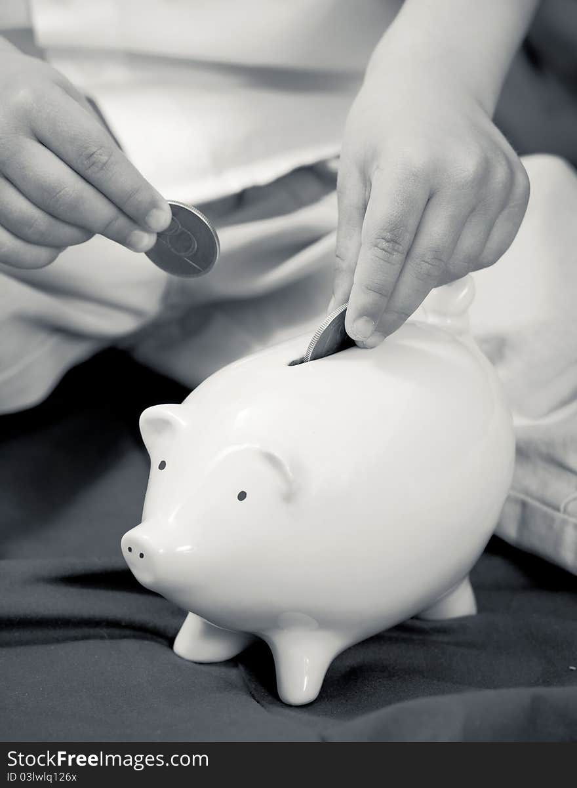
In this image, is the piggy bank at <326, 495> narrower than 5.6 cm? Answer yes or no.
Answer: no
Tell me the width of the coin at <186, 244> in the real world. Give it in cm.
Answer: The span of the coin at <186, 244> from edge to edge is 2.5 cm.
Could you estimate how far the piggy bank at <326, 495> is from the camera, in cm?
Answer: Measured from the camera, the piggy bank at <326, 495> is 44.0 cm away.
